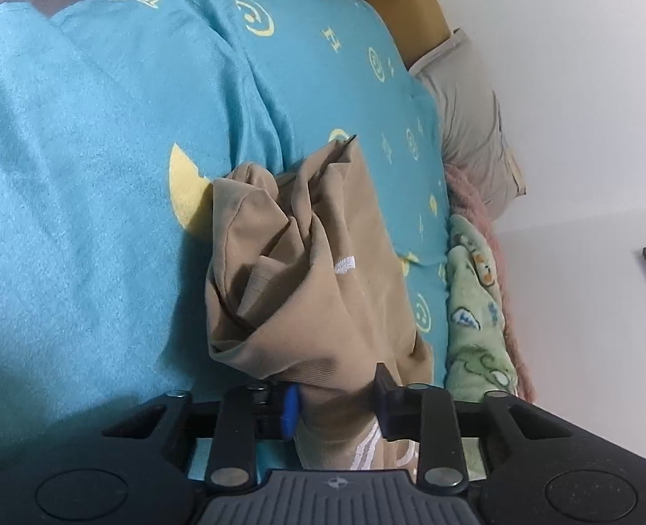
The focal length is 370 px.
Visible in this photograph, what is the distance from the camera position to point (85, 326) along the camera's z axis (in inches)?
4.55

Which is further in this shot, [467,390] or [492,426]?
[467,390]

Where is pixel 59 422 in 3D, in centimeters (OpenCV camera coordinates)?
(-9.6, 5.5, 9.6)

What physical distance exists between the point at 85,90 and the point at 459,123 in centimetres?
111.4

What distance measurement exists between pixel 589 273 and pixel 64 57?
148.8cm

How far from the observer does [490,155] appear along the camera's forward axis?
110.7 cm

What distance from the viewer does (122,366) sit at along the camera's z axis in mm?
126

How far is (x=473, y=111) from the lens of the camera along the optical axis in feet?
3.36

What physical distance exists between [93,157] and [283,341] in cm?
11.0

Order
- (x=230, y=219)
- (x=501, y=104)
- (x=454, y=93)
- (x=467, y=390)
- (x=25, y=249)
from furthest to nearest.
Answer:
(x=501, y=104), (x=454, y=93), (x=467, y=390), (x=230, y=219), (x=25, y=249)

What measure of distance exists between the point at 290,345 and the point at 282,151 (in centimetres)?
17.3

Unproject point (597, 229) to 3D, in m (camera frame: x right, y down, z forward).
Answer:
(1.162, -0.161, 1.225)

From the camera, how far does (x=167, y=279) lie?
154 millimetres

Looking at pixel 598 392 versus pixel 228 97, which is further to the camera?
pixel 598 392

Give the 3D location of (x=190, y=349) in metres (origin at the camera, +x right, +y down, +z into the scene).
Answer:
(-0.061, 0.039, 0.158)

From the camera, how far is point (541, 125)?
114.3cm

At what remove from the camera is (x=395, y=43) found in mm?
974

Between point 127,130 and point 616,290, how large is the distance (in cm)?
140.7

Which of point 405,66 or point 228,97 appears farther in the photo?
point 405,66

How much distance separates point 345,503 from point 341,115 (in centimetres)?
42.4

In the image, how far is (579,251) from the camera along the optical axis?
1196mm

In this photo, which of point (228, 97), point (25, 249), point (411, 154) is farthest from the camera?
point (411, 154)

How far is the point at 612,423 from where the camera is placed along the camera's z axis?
2.229ft
